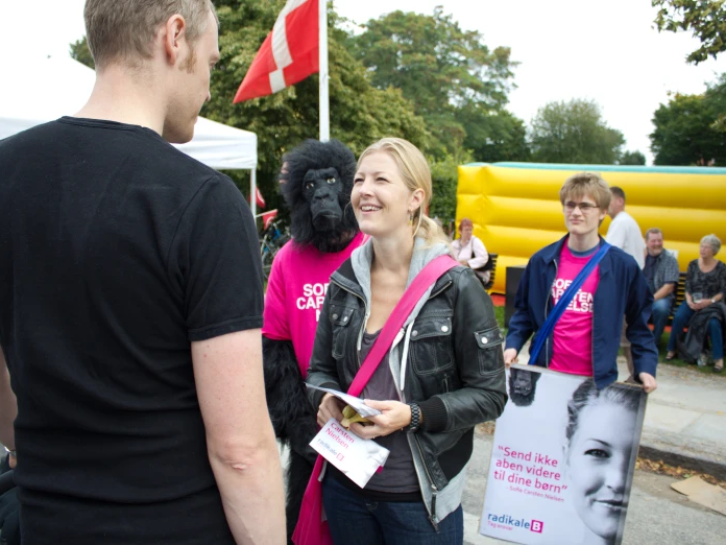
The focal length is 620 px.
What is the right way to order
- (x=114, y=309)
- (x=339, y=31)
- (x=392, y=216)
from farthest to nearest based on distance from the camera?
(x=339, y=31)
(x=392, y=216)
(x=114, y=309)

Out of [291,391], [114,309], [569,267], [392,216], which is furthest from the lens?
[569,267]

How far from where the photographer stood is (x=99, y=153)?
43.7 inches

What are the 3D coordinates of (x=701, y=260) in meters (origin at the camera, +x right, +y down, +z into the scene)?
(4.39, -0.16, 7.93)

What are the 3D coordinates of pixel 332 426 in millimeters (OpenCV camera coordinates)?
(-100, 504, 2017)

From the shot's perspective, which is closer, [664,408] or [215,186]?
[215,186]

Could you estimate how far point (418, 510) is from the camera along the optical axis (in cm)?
193

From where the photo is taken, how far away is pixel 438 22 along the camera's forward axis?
140 ft

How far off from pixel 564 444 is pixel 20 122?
5176 millimetres

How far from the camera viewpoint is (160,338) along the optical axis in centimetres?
113

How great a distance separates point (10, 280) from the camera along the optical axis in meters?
1.16

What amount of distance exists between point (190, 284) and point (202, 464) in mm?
360

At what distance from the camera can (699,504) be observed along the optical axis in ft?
13.9

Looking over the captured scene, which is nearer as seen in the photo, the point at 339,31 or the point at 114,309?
the point at 114,309

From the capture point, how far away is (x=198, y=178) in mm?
1124

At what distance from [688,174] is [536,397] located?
26.1 ft

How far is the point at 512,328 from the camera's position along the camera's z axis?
3.71 meters

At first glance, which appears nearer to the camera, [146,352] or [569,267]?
[146,352]

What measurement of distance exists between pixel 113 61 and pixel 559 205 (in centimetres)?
1036

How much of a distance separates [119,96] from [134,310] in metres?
0.41

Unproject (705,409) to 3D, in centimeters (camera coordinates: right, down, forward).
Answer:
(344, 138, 614)

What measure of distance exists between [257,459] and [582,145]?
5381 centimetres

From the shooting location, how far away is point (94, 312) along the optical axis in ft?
3.62
